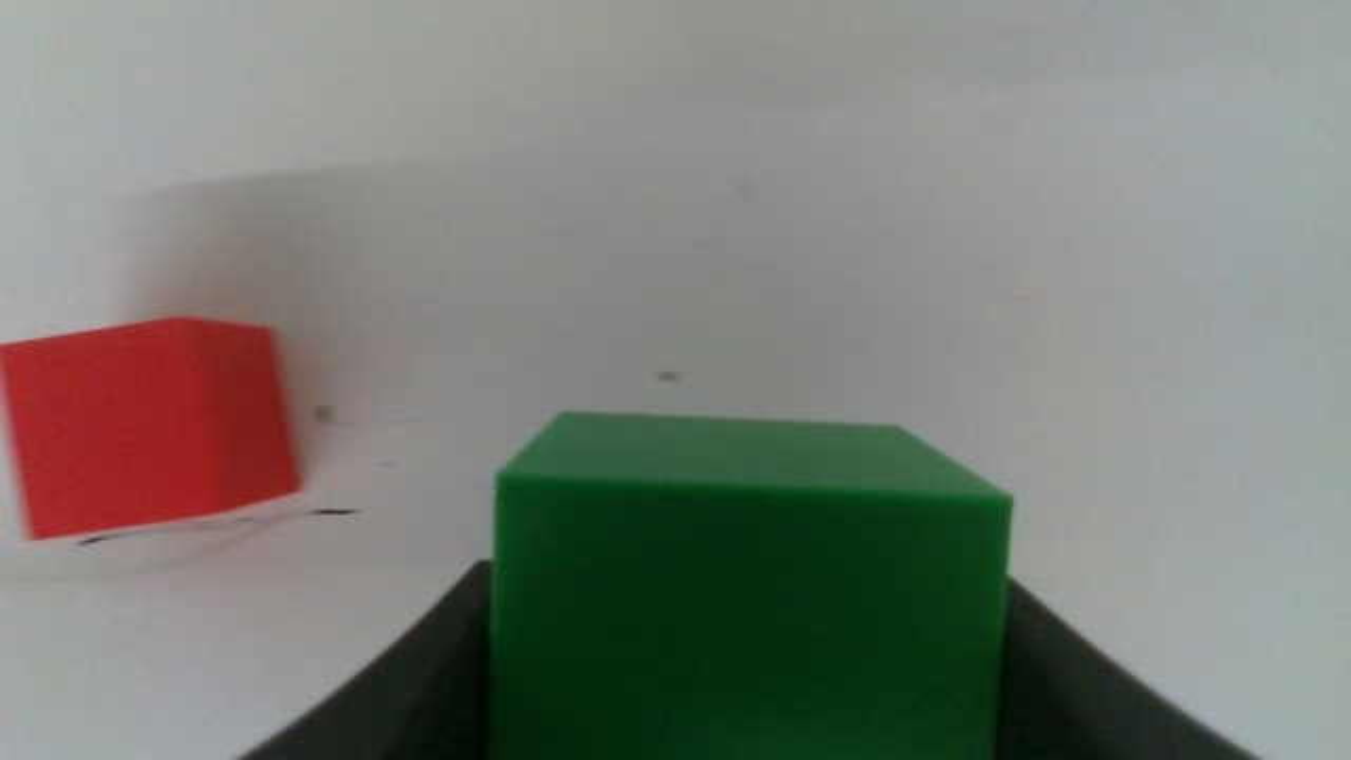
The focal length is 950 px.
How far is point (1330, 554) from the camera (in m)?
0.27
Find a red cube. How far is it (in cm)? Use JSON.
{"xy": [148, 408], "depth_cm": 23.4}
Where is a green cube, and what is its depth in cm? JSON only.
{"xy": [752, 566], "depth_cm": 9.2}
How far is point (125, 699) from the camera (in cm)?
28.0
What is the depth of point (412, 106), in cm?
28.2
